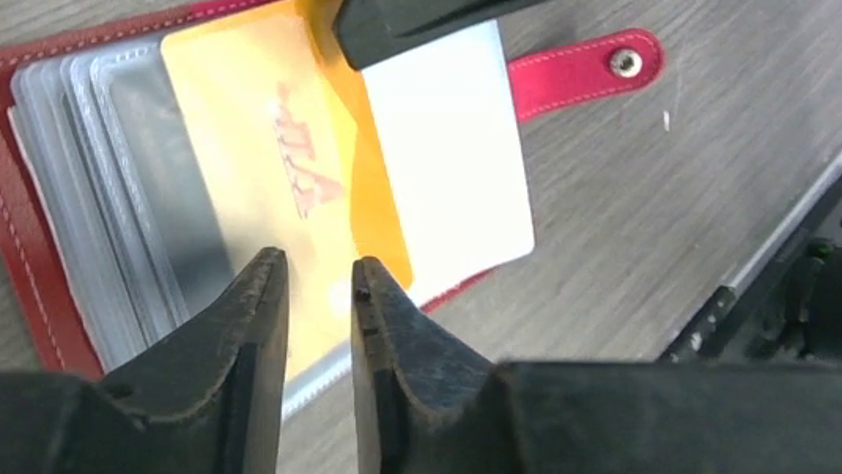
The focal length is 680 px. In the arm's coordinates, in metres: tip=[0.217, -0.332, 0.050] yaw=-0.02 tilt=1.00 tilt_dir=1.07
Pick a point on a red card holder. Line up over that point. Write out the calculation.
Red card holder: pixel (561, 77)
Going straight down, the gripper lands at: (241, 250)
Error right in the image ≈ 0.116 m
Error up in the image ≈ 0.052 m
Image right, in the arm's axes = (cos(yaw), sin(yaw)) = (cos(-0.02), sin(-0.02)) = (1.000, -0.020)
Image up, in the arm's axes = (-sin(yaw), cos(yaw)) = (0.020, 1.000)
Move = error right × image right + error up × image up = 0.116 × (1.000, -0.020) + 0.052 × (0.020, 1.000) = (0.117, 0.050) m
Goal = tip + move = (0.217, -0.332) + (0.117, 0.050) = (0.334, -0.282) m
Distance to move = √(0.117² + 0.050²) = 0.127 m
Lined up already (within 0.02 m)? 0.127 ≥ 0.02, so no
